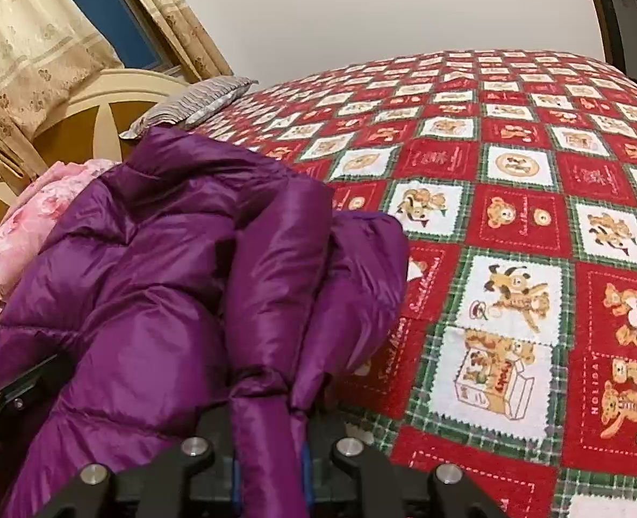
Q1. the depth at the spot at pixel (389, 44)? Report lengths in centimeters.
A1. 167.9cm

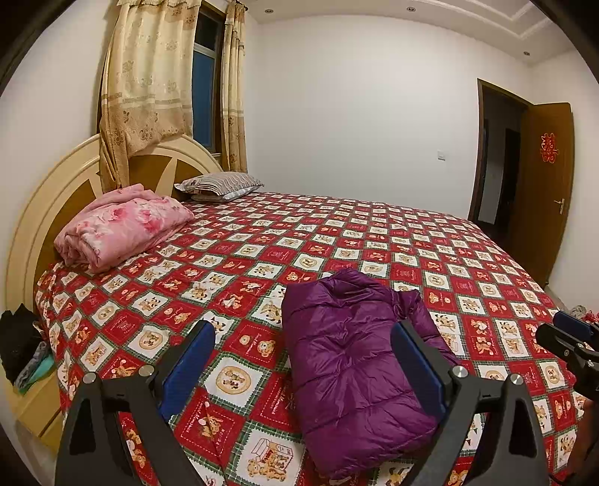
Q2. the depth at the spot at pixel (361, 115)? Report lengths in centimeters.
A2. 191.0cm

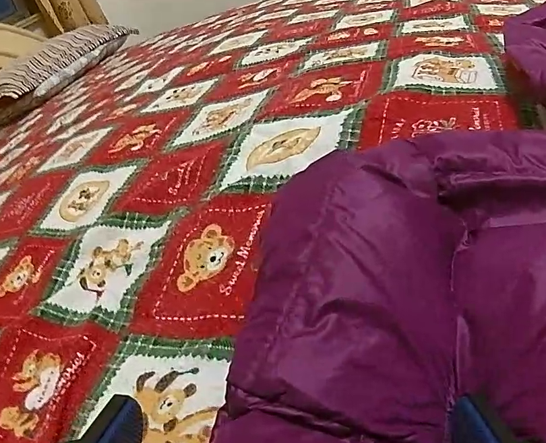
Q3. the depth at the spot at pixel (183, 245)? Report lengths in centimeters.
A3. 22.0cm

